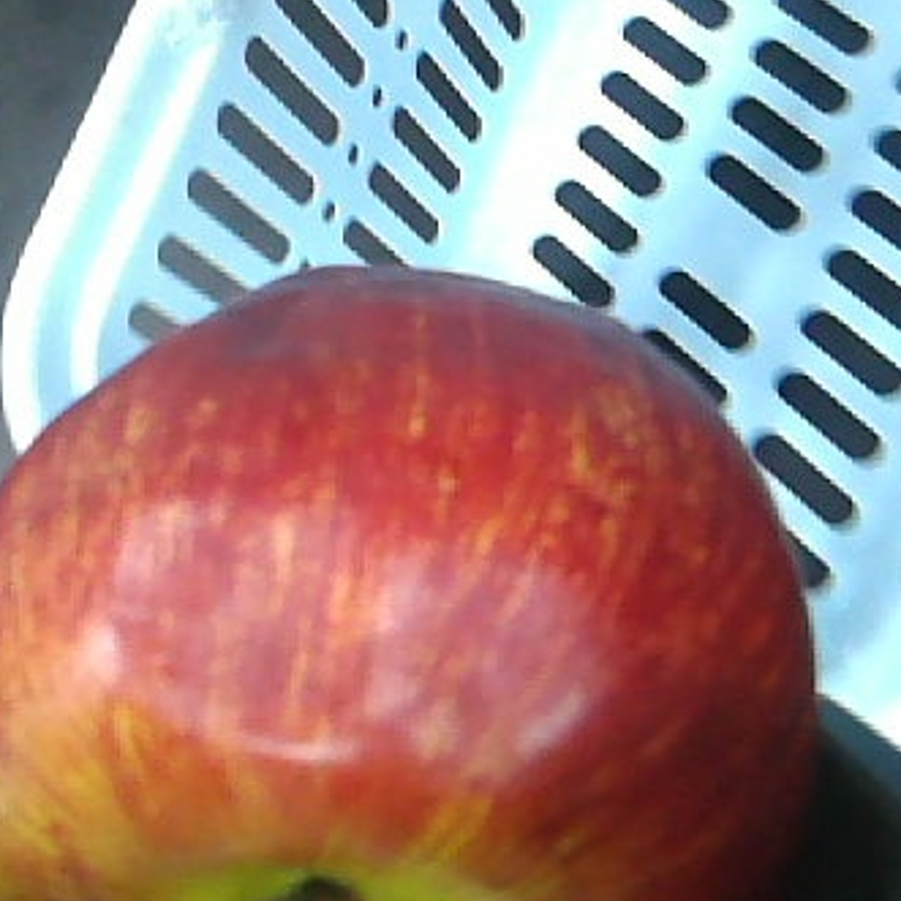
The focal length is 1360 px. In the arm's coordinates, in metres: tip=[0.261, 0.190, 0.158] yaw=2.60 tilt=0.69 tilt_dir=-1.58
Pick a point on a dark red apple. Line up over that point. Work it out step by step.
Dark red apple: pixel (360, 744)
Spot straight below the gripper: (356, 803)
Offset right in the picture ≈ 0.016 m
Offset up in the picture ≈ 0.005 m
Picture right, in the arm's axes = (cos(yaw), sin(yaw)) = (cos(2.60), sin(2.60)) = (-0.857, 0.516)
Picture up, in the arm's axes = (-sin(yaw), cos(yaw)) = (-0.516, -0.857)
Move = offset right * picture right + offset up * picture up = 0.016 * (-0.857, 0.516) + 0.005 * (-0.516, -0.857) = (-0.016, 0.004) m
New position = tip + move = (0.261, 0.190) + (-0.016, 0.004) = (0.245, 0.194) m
Distance to move = sqrt((-0.016)^2 + 0.004^2) = 0.016 m
Lined up already (within 0.02 m)? 0.016 < 0.02, so yes
